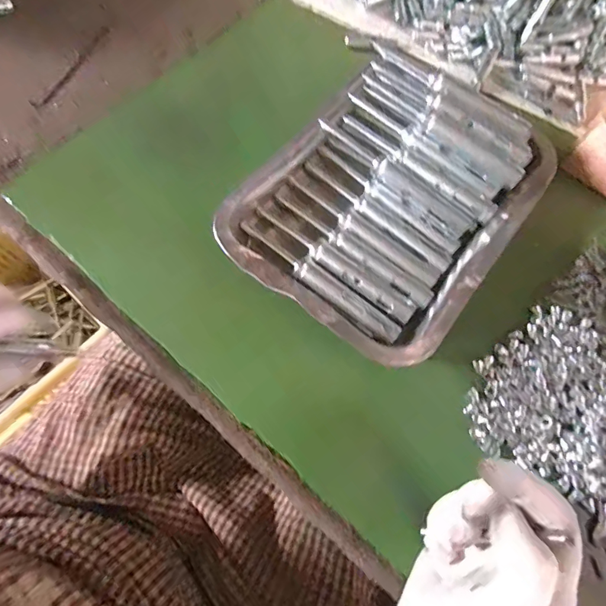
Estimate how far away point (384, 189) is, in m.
0.316
